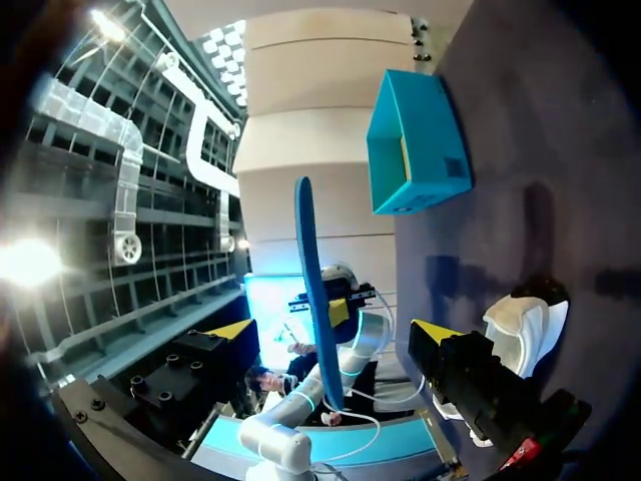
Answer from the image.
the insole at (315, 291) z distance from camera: 7.4 in
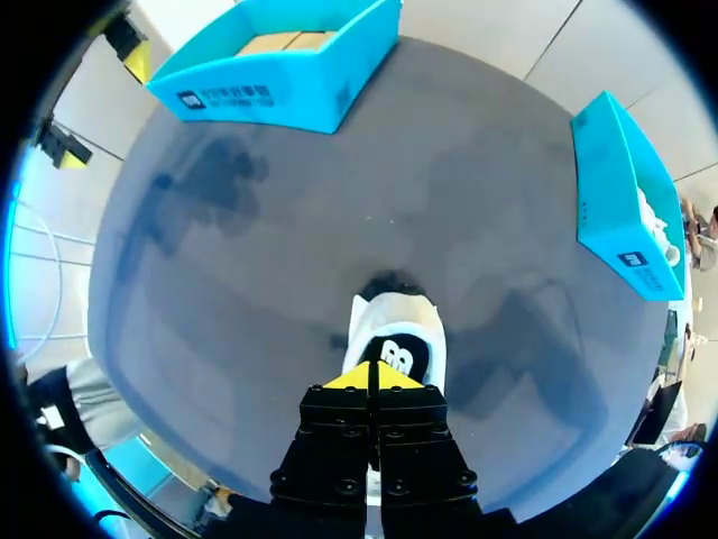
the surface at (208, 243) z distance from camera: 10.6 in
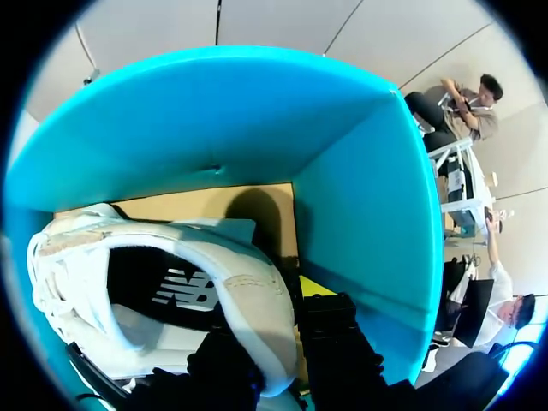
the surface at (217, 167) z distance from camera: 4.3 in
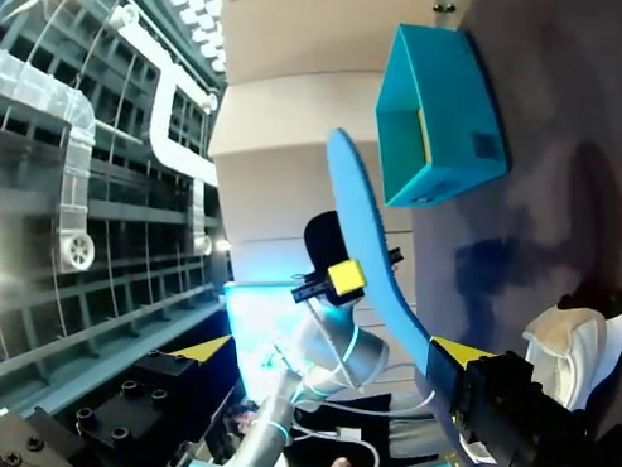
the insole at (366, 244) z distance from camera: 7.3 in
